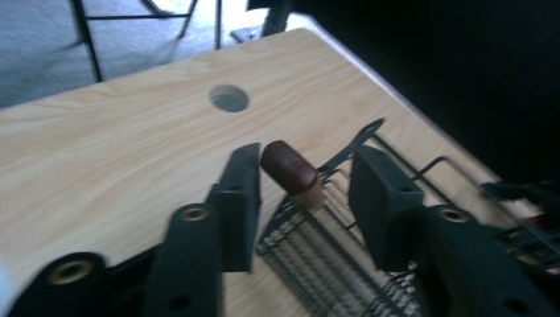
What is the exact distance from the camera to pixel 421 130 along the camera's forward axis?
0.438 meters

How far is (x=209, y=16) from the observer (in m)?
1.490

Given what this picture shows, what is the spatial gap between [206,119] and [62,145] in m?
0.137

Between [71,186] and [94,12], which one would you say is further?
[94,12]

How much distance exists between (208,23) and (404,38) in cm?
94.2

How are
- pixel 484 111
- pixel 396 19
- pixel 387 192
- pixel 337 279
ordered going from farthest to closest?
1. pixel 396 19
2. pixel 484 111
3. pixel 337 279
4. pixel 387 192

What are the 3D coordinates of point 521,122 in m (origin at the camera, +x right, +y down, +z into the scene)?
(0.841, -0.128, 0.993)

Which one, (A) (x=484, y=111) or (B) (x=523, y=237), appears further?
(A) (x=484, y=111)

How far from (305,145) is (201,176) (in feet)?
0.429

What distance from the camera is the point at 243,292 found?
233 mm

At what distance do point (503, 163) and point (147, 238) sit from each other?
4.177 ft

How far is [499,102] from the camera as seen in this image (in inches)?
39.82

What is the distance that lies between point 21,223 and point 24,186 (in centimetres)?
3.3

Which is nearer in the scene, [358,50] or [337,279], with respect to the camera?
[337,279]

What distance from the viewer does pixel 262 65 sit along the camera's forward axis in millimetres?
416

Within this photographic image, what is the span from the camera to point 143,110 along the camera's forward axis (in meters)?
0.309

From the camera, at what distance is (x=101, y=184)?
0.250 meters

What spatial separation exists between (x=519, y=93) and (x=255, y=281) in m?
1.150

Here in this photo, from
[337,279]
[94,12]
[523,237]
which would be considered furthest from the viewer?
[94,12]

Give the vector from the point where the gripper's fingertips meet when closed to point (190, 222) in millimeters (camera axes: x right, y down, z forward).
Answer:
(-30, 7, -46)

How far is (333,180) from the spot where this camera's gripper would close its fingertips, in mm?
212

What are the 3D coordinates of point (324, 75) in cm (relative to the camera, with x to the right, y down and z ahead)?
(6.8, -12.9, 44.6)

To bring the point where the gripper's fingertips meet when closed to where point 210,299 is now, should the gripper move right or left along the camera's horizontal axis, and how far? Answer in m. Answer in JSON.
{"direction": "left", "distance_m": 0.021}

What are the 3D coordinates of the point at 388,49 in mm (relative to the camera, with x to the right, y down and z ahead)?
(456, -459, 1197)

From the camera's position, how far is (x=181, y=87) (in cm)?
34.4

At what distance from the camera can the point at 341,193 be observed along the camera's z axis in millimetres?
318

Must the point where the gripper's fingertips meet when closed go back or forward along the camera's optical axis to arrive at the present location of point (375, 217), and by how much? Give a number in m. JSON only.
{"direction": "back", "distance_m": 0.030}
